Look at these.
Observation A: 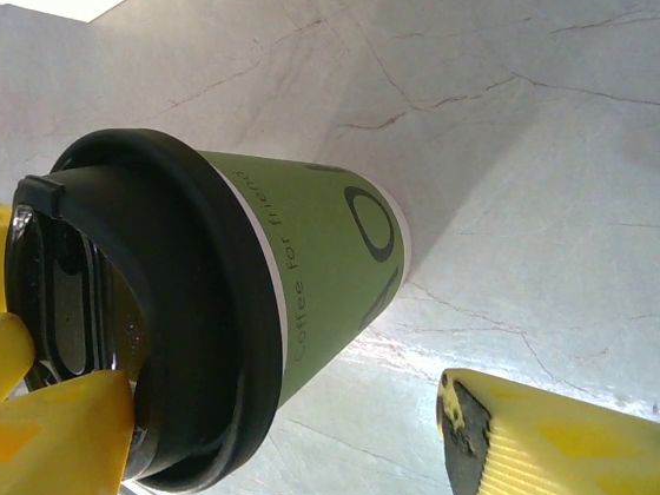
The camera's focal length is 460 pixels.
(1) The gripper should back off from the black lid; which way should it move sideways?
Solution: right
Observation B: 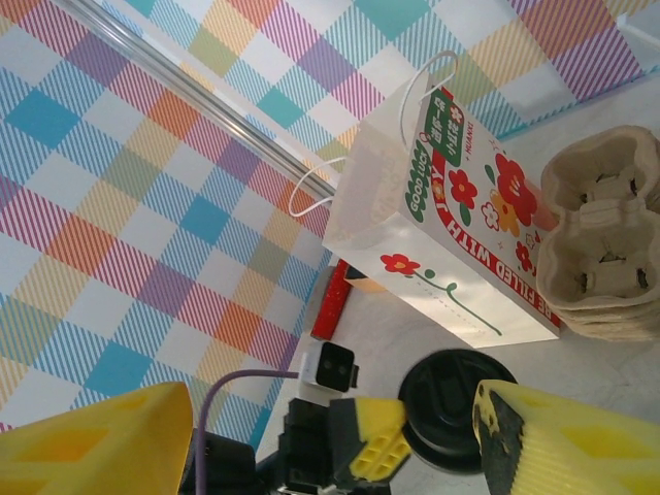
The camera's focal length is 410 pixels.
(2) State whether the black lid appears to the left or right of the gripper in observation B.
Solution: right
